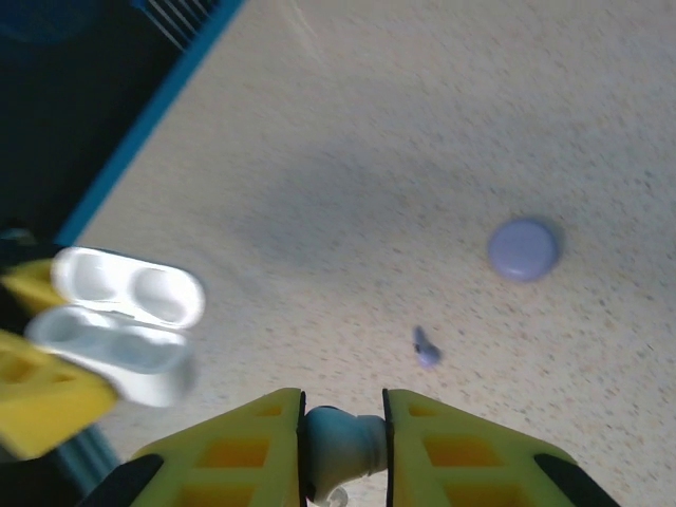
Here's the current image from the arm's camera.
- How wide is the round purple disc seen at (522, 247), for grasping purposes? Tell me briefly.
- I'd say 1.8 inches.
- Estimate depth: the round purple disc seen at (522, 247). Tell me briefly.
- 12.0 inches or so.
